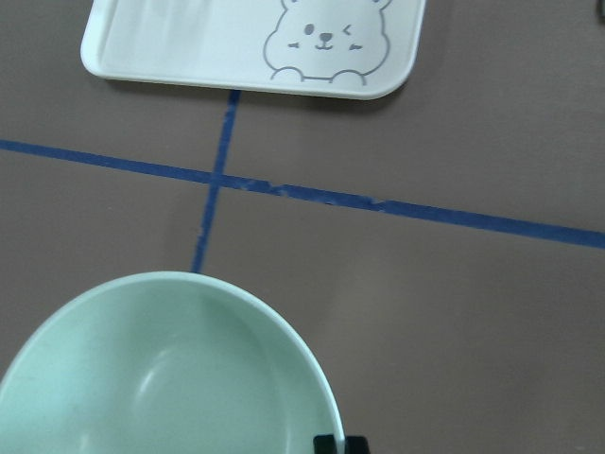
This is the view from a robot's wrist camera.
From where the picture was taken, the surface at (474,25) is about 31.3 cm away.
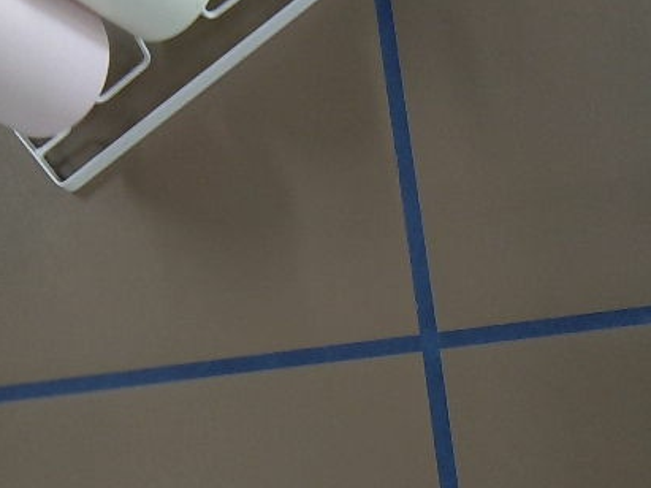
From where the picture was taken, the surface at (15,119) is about 37.2 cm away.
